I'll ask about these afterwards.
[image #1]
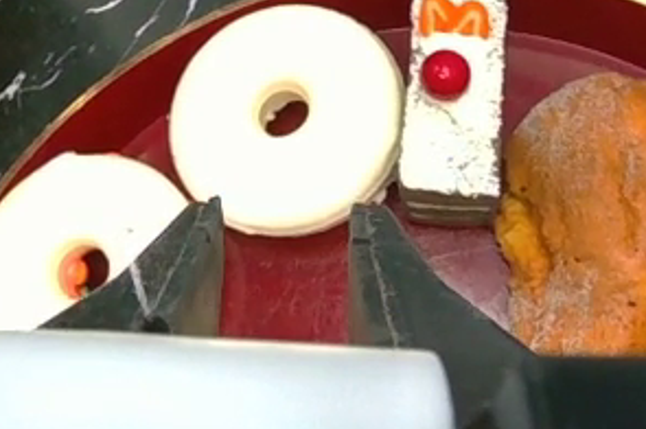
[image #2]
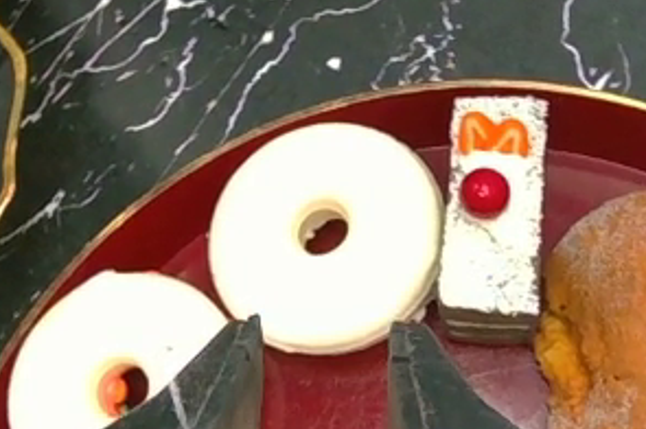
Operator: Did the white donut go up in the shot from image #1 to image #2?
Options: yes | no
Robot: no
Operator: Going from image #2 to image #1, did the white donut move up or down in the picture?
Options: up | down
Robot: up
